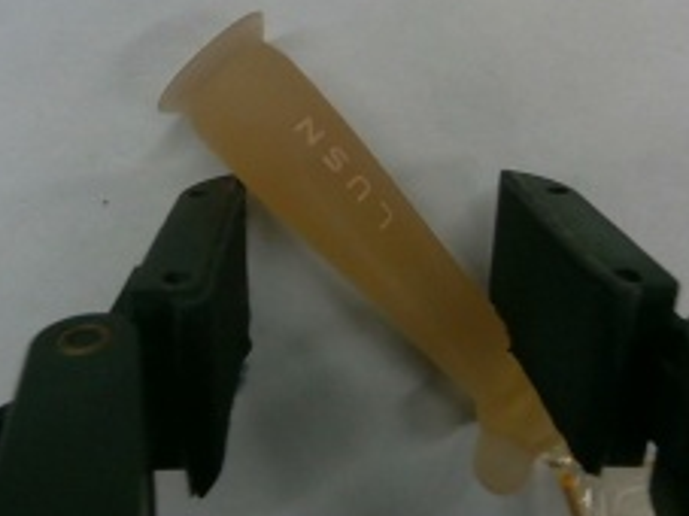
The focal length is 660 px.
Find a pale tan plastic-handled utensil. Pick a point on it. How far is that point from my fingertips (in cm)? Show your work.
Where the fingertips would meet: pixel (374, 223), depth ≈ 11.4 cm
Pale tan plastic-handled utensil: pixel (268, 122), depth ≈ 8.7 cm
Ahead = object depth − fingertip depth = 8.7 − 11.4 = -2.7 cm
Right of the fingertips ≈ -1.6 cm
Down from the fingertips ≈ -1.5 cm
Distance = √(ahead² + right² + down²) = √((-2.7)² + (-1.6)² + (-1.5)²) = 3.5 cm
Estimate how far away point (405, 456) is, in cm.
10.9
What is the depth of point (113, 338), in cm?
6.4
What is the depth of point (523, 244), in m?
0.084
